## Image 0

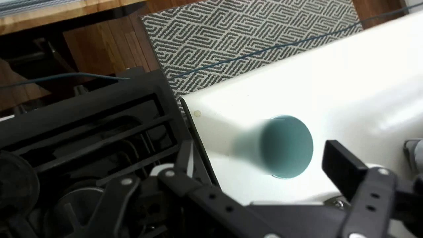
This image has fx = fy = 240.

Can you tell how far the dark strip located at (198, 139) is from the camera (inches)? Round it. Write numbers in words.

Seventeen inches.

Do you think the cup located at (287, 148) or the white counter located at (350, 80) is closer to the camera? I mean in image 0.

The cup.

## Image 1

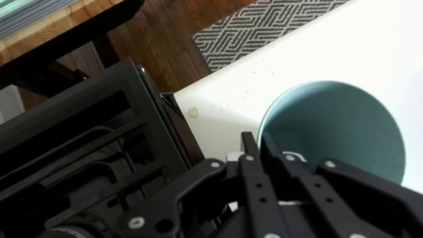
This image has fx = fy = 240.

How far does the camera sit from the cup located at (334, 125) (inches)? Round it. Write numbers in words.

Eight inches.

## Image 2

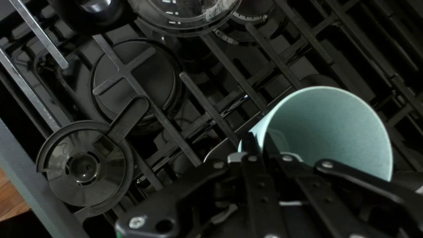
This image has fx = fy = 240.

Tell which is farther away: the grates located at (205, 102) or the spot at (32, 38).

The spot at (32, 38).

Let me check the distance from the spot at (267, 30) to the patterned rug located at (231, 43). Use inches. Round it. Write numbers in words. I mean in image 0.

Eleven inches.

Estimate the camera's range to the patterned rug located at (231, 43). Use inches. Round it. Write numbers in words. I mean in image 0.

Sixty inches.

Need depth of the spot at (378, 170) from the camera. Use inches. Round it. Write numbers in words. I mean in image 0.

Five inches.

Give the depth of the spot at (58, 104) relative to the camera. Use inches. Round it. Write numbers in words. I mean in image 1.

Eleven inches.

